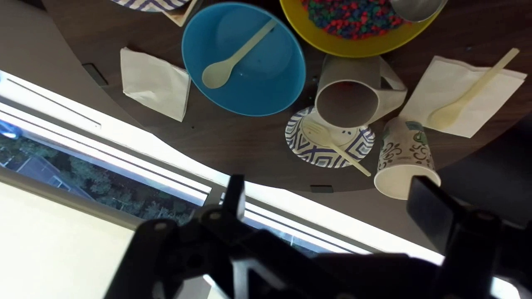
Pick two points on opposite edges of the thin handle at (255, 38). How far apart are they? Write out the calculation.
Physical size ≈ 8.1 cm
Opposite edges: (233, 60), (275, 20)
Apparent size = sqrt((275 - 233)^2 + (60 - 20)^2) = 58 px
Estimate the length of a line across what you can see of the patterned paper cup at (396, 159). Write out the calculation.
Physical size ≈ 7.7 cm
Opposite edges: (377, 166), (429, 149)
Apparent size = sqrt((429 - 377)^2 + (166 - 149)^2) = 55 px
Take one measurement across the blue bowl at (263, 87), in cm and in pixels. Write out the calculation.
Physical size ≈ 17.3 cm
Opposite edges: (187, 25), (300, 92)
Apparent size = sqrt((300 - 187)^2 + (92 - 25)^2) = 131 px
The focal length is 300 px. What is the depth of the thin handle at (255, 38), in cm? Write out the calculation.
Depth = focal length * physical size / apparent size = 300 * 8.1 / 58 = 41.9 cm
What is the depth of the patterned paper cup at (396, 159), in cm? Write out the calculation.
Depth = focal length * physical size / apparent size = 300 * 7.7 / 55 = 42.0 cm
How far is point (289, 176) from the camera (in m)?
0.685
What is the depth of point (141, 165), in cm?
112.9
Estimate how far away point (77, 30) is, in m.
0.519
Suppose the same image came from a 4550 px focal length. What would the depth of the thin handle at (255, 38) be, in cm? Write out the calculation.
Depth = focal length * physical size / apparent size = 4550 * 8.1 / 58 = 635.4 cm
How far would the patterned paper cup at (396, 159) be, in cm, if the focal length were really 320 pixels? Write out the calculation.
Depth = focal length * physical size / apparent size = 320 * 7.7 / 55 = 44.8 cm
